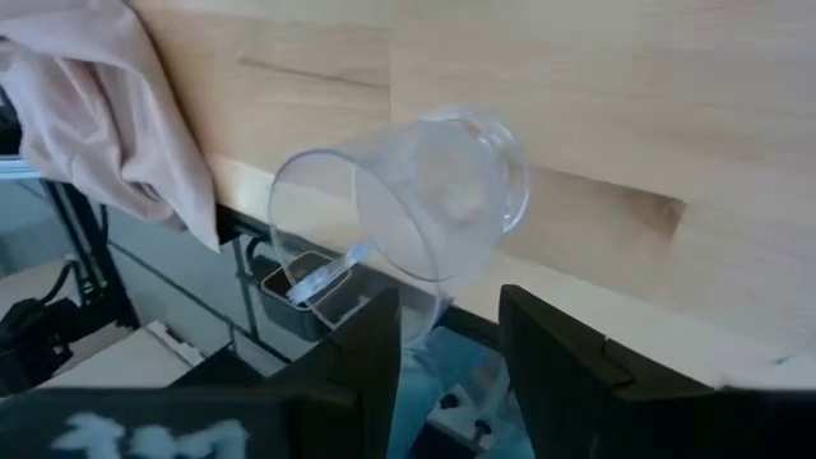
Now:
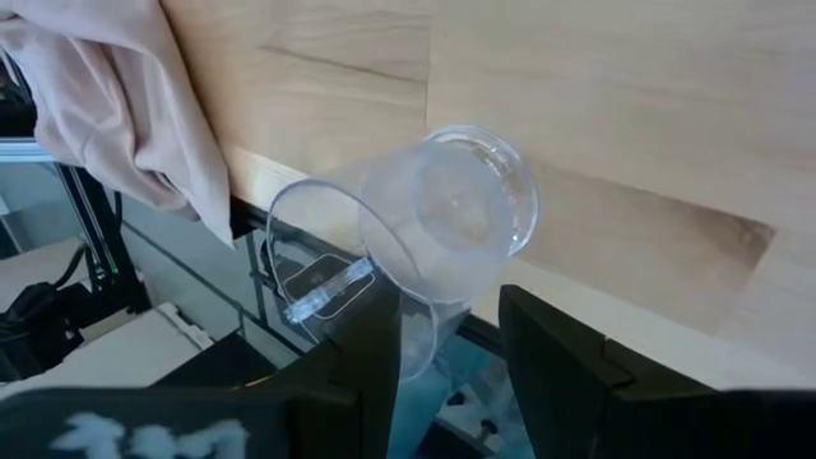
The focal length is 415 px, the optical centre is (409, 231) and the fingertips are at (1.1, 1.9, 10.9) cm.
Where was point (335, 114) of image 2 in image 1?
[310, 121]
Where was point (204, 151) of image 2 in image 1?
[188, 160]
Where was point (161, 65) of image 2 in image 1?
[145, 81]
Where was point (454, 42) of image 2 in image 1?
[413, 50]
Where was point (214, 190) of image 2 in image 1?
[200, 199]
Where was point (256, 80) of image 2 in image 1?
[236, 93]
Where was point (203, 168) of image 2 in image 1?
[188, 178]
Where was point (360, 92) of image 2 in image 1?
[331, 100]
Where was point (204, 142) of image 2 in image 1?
[188, 152]
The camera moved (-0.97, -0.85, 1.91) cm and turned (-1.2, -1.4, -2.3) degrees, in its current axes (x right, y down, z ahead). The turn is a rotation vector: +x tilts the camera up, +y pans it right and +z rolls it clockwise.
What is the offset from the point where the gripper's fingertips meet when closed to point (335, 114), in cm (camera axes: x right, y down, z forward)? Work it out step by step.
Same point in image 1: (310, 121)
Lens distortion: small, but there's too little parallax to triangulate reliably
Depth by eye ≈ 22.0 cm
Right of the camera = (x - centre x) · depth / focal length = (335 - 409) · 22.0 / 415 = -3.9 cm
Down from the camera = (y - centre y) · depth / focal length = (114 - 231) · 22.0 / 415 = -6.2 cm
From the fingertips = (right, down, depth) - fingertips = (-3.9, -6.2, 22.0) - (1.1, 1.9, 10.9) = (-5.0, -8.1, 11.1) cm
Between the fingers? no
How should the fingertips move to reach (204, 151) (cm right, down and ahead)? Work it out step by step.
Same point in image 1: (188, 160)
Lens distortion: small
Without the rotation = (188, 160) rotated by (1.2, 1.4, 2.3) degrees = (203, 143)
Disparity in y = 143 - 151 = -8 px, too small to triangulate
Depth by eye ≈ 29.3 cm
Right of the camera = (x - centre x) · depth / focal length = (204 - 409) · 29.3 / 415 = -14.5 cm
Down from the camera = (y - centre y) · depth / focal length = (151 - 231) · 29.3 / 415 = -5.6 cm
From the fingertips = (right, down, depth) - fingertips = (-14.5, -5.6, 29.3) - (1.1, 1.9, 10.9) = (-15.6, -7.5, 18.4) cm
Between the fingers? no
